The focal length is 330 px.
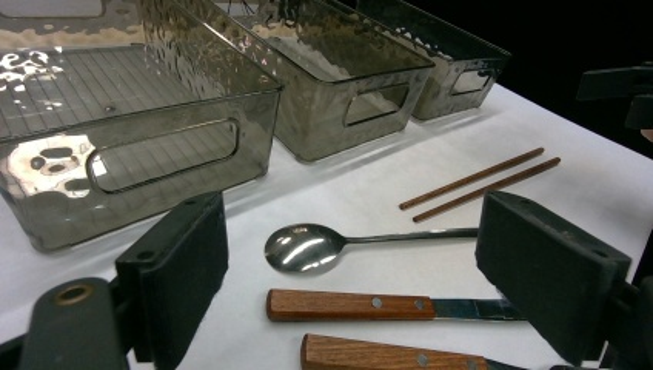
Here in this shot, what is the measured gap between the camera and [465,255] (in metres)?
0.249

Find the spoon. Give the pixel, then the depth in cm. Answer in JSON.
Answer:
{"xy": [301, 248], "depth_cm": 21.8}

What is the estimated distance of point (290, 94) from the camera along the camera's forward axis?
265mm

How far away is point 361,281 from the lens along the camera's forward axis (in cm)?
21.0

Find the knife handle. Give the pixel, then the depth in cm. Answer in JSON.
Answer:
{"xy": [347, 304], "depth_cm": 18.6}

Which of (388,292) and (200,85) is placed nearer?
(388,292)

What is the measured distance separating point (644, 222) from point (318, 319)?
1.215 feet

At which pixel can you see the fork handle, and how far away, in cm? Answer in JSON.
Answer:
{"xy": [385, 355], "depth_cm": 16.8}

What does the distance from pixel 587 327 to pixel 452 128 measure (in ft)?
1.188

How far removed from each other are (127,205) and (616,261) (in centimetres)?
21.3

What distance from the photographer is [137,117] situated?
0.534ft

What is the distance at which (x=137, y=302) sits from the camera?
2.41 inches

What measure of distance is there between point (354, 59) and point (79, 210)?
13.02 inches

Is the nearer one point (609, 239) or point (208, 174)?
point (208, 174)

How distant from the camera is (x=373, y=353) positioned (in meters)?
0.167

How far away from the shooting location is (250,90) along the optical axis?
24.8 cm

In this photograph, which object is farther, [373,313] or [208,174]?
[208,174]

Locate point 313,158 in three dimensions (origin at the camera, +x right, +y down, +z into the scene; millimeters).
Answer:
(-10, -23, 287)

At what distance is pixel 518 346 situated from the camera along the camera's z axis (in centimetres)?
20.0

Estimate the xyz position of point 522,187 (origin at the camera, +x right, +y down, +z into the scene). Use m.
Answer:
(0.204, 0.003, 0.341)
